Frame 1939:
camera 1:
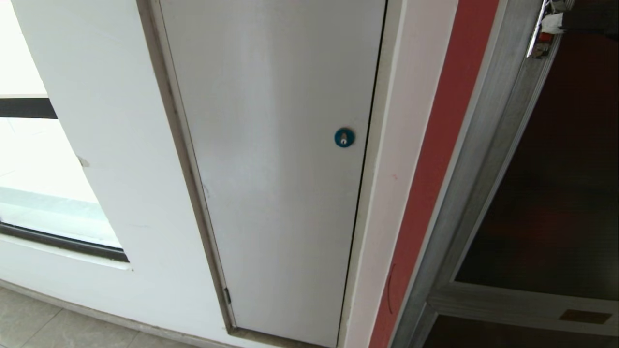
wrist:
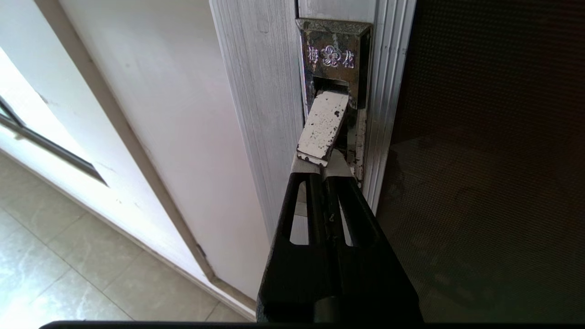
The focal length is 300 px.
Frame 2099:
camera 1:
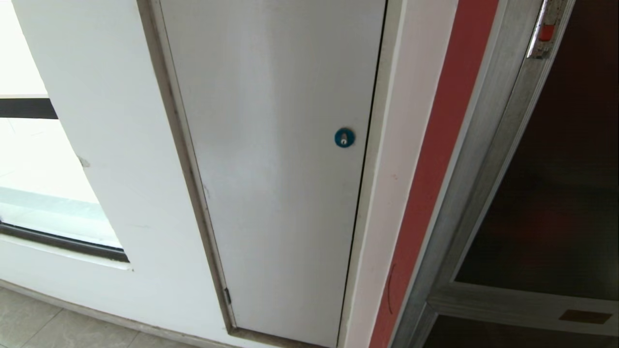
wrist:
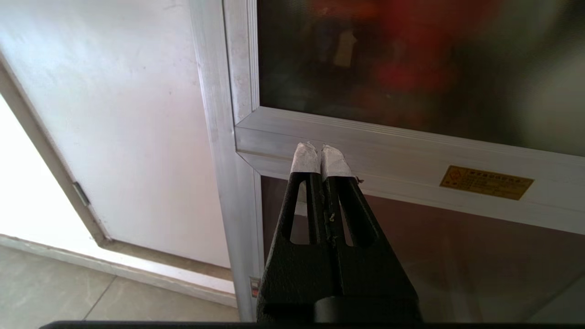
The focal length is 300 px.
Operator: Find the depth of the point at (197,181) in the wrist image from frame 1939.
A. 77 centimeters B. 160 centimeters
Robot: A
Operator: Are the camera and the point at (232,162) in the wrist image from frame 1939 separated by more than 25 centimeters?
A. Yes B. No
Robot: A
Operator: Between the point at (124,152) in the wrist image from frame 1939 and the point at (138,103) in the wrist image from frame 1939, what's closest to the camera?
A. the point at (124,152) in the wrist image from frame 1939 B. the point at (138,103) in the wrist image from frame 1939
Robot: B
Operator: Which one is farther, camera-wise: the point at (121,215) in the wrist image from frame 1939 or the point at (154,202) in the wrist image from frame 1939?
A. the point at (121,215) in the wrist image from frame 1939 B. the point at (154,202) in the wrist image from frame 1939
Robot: A
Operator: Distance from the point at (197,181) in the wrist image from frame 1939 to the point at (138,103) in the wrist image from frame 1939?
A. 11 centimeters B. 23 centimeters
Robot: B
